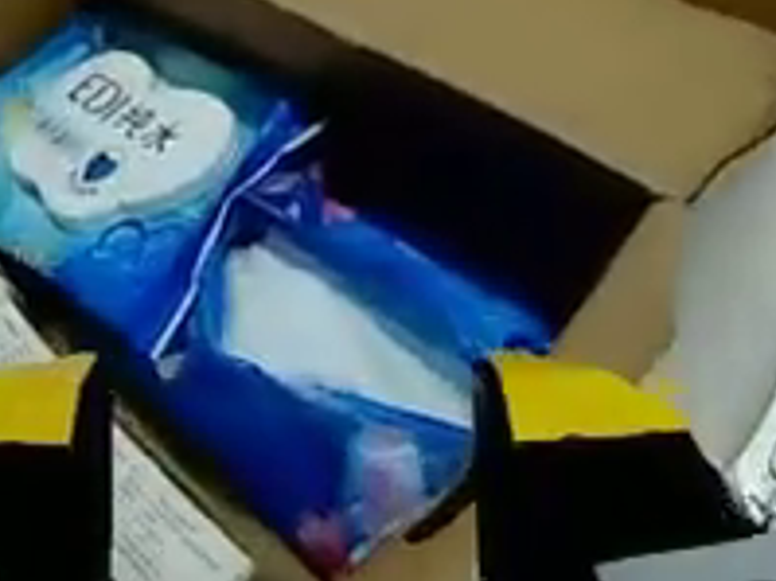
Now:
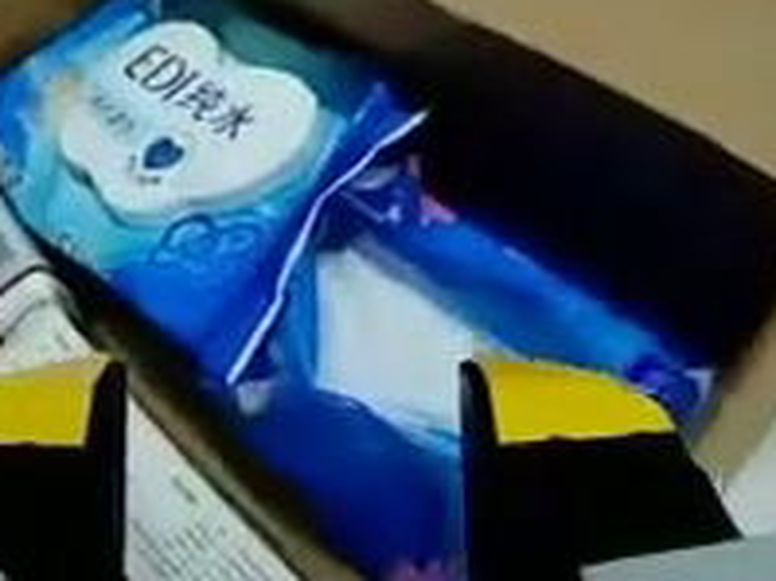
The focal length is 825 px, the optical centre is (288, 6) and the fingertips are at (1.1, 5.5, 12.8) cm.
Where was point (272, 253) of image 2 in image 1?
[190, 247]
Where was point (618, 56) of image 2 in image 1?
[491, 70]
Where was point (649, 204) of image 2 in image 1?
[508, 195]
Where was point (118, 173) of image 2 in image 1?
[62, 186]
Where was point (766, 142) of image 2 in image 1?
[606, 136]
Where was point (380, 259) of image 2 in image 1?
[283, 251]
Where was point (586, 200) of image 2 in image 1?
[459, 195]
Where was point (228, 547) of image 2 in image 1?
[151, 495]
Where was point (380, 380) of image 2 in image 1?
[279, 350]
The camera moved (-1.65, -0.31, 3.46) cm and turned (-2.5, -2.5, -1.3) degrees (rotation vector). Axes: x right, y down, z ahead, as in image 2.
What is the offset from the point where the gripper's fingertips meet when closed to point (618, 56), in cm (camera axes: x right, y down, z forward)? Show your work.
Match in image 1: (491, 70)
Lens distortion: too large to triangulate
Estimated depth ≈ 18.0 cm
Right of the camera ≈ 7.6 cm
Down from the camera ≈ 1.2 cm
From the fingertips = (right, down, depth) − fingertips = (7.6, 1.2, 18.0) − (1.1, 5.5, 12.8) = (6.5, -4.3, 5.2) cm
Is that point where the fingertips would close? no
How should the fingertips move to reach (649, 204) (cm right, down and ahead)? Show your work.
Match in image 1: (508, 195)
Lens distortion: too large to triangulate
Estimated depth ≈ 17.0 cm
Right of the camera ≈ 8.2 cm
Down from the camera ≈ 4.5 cm
From the fingertips = (right, down, depth) − fingertips = (8.2, 4.5, 17.0) − (1.1, 5.5, 12.8) = (7.1, -1.0, 4.2) cm
Is that point where the fingertips would close? no
